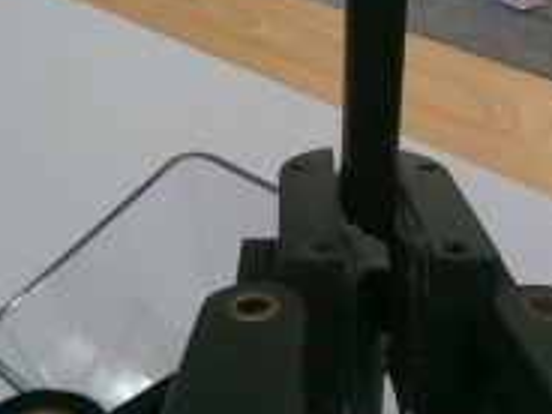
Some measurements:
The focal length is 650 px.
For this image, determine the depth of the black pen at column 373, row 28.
~8.3 cm
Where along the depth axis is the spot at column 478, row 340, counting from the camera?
~7.6 cm
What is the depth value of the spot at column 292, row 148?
~29.5 cm
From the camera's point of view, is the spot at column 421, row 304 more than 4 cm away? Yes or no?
yes
